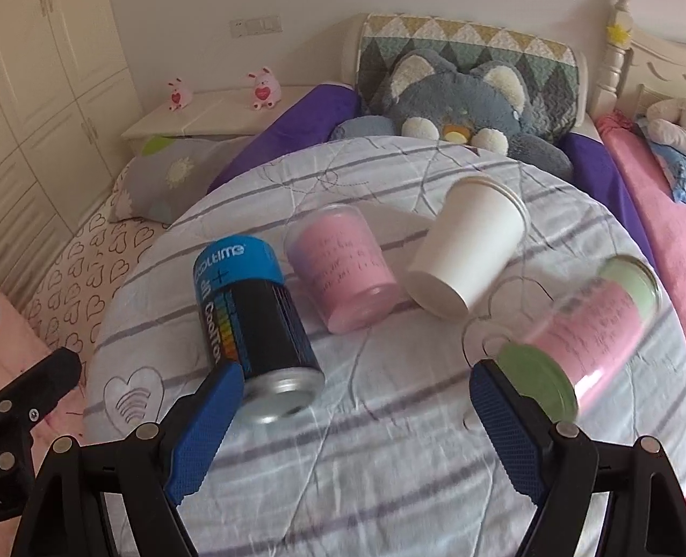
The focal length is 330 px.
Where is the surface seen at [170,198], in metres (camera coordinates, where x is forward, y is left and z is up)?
(0.961, 0.569, 0.260)

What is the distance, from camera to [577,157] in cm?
62.8

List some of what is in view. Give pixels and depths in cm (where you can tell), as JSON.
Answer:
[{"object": "pink clear cup", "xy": [346, 274]}, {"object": "round counter", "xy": [362, 499], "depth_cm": 16.3}, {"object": "black-and-blue CoolTowel can", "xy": [255, 322], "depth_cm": 17.7}]

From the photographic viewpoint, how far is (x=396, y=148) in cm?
37.9

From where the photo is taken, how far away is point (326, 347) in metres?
0.229

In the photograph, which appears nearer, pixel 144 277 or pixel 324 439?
pixel 324 439

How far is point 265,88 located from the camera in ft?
3.419

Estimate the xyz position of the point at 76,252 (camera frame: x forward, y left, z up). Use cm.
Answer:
(100.8, 107.2, 10.0)

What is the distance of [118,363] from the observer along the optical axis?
0.226m

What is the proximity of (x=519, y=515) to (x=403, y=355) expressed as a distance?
13.7cm

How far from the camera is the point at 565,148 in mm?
679

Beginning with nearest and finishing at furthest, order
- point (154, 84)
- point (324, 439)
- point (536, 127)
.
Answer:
point (324, 439)
point (536, 127)
point (154, 84)

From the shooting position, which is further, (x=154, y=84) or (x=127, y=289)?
(x=154, y=84)

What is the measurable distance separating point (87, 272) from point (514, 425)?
1287 millimetres

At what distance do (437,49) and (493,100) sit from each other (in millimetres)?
240

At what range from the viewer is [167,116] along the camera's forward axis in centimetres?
122.7

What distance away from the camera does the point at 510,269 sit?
256 millimetres

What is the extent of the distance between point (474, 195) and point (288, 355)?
169 mm
